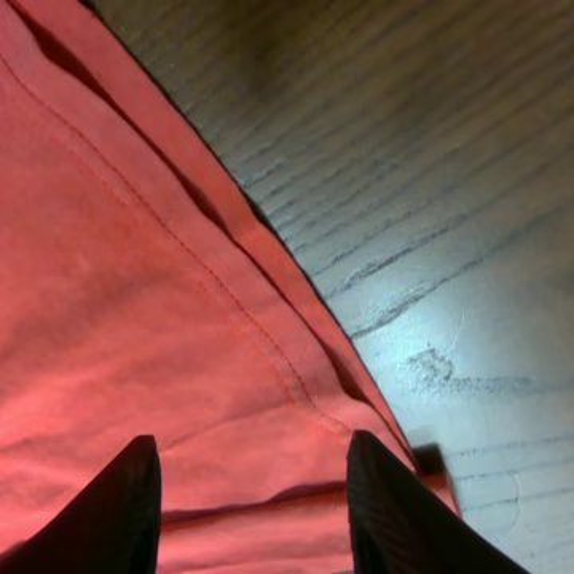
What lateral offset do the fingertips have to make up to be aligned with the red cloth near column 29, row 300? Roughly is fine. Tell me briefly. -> Best guess: 75 mm to the left.
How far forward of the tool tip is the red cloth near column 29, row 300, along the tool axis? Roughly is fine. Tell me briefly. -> 84 mm along the approach axis.
